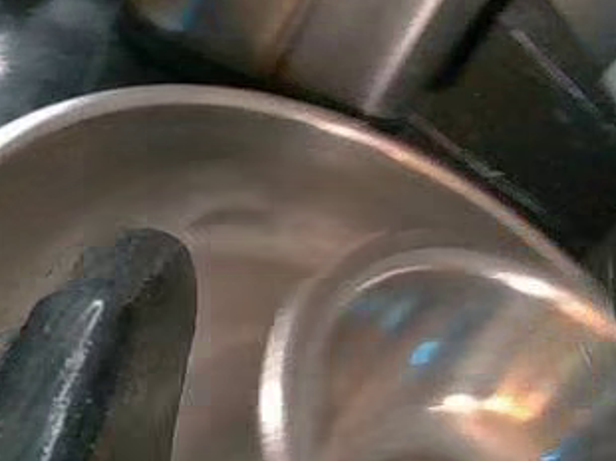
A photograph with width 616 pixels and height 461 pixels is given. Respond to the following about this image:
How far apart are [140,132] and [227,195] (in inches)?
1.19

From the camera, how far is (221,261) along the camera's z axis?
0.200 m

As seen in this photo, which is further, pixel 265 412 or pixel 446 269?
pixel 446 269

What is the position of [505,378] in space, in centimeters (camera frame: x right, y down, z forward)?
(4.6, 3.4, 18.6)

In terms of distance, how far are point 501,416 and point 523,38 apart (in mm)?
315

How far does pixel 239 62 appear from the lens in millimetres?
249

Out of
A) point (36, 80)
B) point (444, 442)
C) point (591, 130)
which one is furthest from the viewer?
point (591, 130)

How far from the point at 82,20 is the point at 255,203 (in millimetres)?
97

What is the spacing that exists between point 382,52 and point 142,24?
7.6 centimetres

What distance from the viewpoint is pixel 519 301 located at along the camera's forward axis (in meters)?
0.196

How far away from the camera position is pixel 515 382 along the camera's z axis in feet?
0.612

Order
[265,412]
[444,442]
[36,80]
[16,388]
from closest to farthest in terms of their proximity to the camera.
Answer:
[16,388] < [265,412] < [444,442] < [36,80]

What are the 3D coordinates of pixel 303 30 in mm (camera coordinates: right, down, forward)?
(-2, -61, 243)

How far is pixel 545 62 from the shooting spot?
444 mm

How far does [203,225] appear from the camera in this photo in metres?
0.199

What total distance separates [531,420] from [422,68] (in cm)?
12.7

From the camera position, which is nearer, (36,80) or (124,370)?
(124,370)

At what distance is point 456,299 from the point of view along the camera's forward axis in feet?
0.611

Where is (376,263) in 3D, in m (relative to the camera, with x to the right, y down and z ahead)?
(0.015, 0.007, 0.184)

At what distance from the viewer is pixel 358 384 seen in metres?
0.172

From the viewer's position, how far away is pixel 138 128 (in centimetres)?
18.5

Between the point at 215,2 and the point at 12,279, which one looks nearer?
the point at 12,279

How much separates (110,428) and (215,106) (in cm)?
14.3
